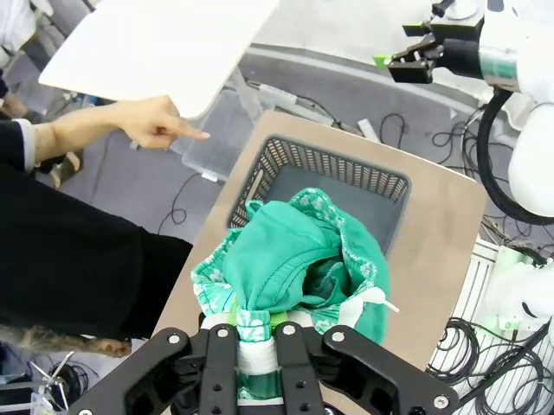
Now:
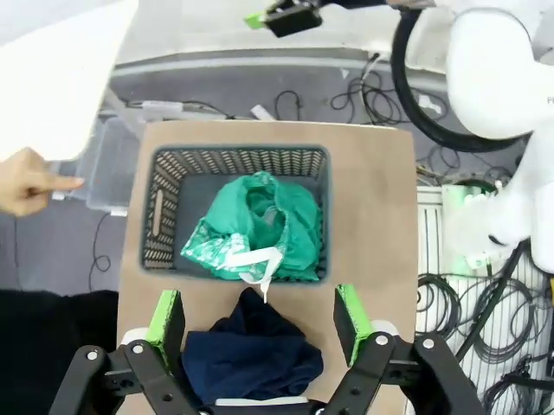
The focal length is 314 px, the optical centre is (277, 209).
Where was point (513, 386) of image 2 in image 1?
out of view
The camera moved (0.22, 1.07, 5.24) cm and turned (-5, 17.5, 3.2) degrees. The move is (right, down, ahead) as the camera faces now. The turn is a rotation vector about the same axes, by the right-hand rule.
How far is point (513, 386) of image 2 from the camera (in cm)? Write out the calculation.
Same point in image 1: out of view, so can't triangulate
Depth ≈ 58.2 cm
